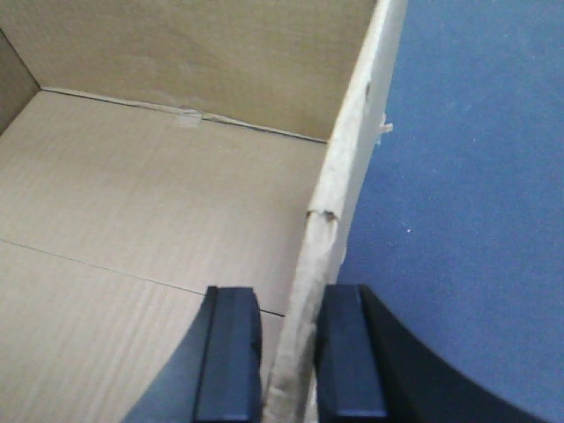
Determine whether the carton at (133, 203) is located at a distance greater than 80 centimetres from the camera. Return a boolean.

false

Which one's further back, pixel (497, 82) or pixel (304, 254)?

Pixel (497, 82) is deeper.

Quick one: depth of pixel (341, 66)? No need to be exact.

Roughly 29 centimetres.

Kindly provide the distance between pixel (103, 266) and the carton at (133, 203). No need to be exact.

Looks like 5 centimetres.

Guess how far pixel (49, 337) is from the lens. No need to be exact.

Somewhere near 29 centimetres.

